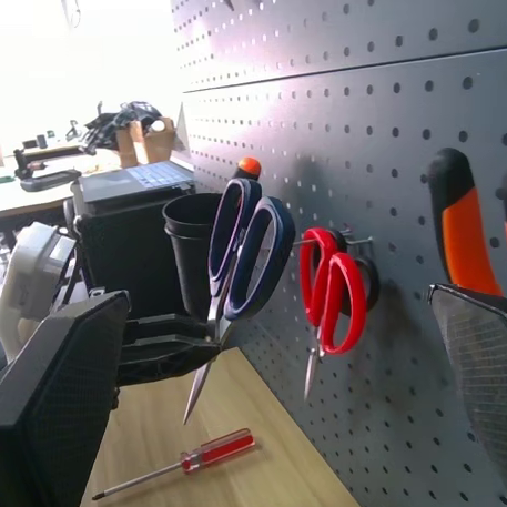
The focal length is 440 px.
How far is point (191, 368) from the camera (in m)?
0.266
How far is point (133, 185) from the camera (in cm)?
89.2
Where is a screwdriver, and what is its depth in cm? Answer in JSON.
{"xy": [240, 440], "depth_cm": 48.7}
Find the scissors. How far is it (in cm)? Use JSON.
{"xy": [242, 237], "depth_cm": 26.7}
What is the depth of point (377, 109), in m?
0.253
